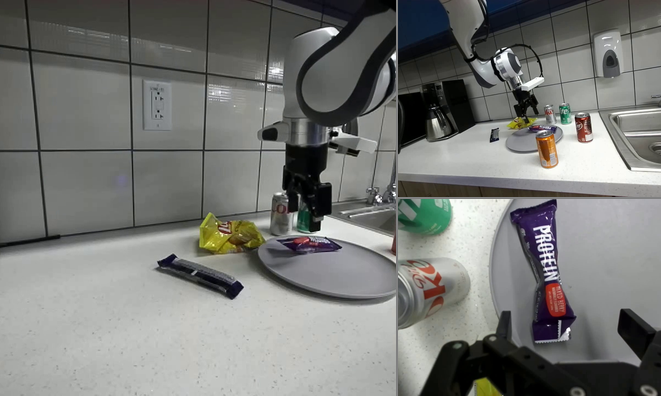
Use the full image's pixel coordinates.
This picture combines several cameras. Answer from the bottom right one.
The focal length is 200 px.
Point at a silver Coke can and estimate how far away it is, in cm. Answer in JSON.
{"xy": [440, 280], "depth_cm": 18.3}
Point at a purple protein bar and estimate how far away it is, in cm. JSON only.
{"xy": [546, 258], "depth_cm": 19.9}
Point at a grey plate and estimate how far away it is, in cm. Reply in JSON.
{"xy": [624, 267], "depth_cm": 21.8}
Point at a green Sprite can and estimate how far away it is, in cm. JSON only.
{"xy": [430, 215], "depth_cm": 19.5}
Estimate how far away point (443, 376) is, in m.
0.083
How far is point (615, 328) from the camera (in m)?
0.232
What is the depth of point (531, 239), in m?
0.202
